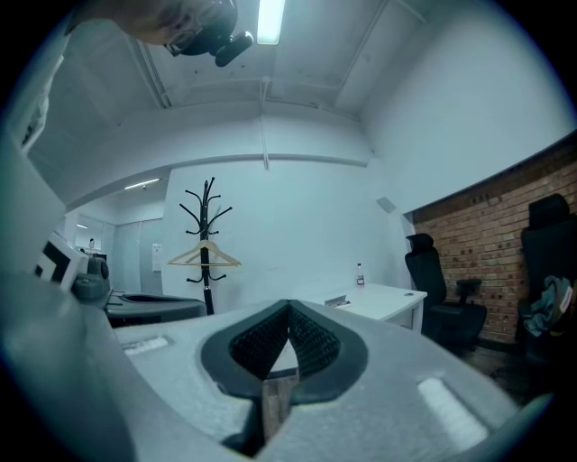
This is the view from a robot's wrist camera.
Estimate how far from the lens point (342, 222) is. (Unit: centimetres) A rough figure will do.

Roughly 134 cm from the viewpoint.

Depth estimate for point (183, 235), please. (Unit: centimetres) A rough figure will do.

104 cm.

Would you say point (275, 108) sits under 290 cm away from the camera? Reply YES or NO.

YES

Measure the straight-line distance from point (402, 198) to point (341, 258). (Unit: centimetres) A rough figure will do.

~102 cm

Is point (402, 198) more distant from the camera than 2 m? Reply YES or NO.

NO

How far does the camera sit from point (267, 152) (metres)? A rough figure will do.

Its depth is about 1.32 m.

